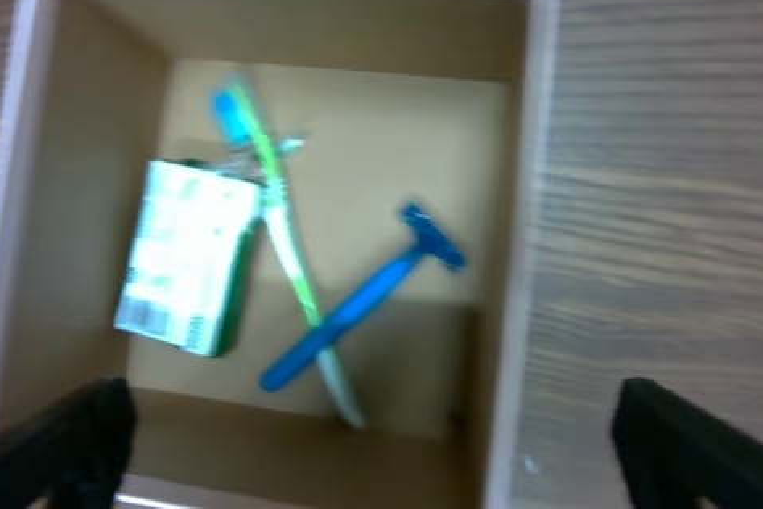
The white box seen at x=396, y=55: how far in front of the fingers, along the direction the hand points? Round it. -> 0.19 meters
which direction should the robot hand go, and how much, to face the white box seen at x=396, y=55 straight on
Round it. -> 0.01 meters to the right, 0.04 meters up
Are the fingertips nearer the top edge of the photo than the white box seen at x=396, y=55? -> no
